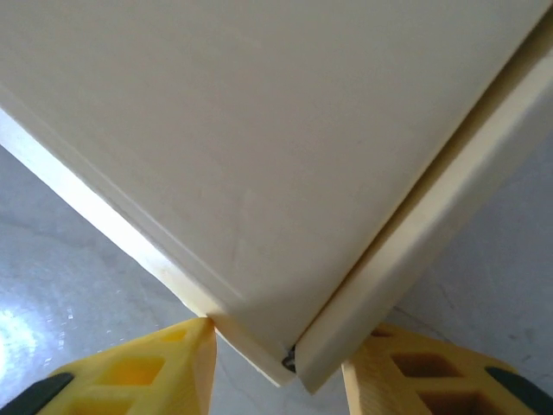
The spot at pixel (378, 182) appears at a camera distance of 0.062 meters.
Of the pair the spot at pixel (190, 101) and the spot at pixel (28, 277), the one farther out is the spot at pixel (28, 277).
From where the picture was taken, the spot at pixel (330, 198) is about 0.064 meters away.
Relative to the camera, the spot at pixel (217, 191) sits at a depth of 0.069 meters.
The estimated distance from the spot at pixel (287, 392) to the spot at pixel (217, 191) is 0.070 meters.
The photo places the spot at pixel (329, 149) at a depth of 0.063 meters.
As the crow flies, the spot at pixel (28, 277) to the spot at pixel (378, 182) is 0.155 meters.
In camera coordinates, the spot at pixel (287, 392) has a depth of 0.103 meters.
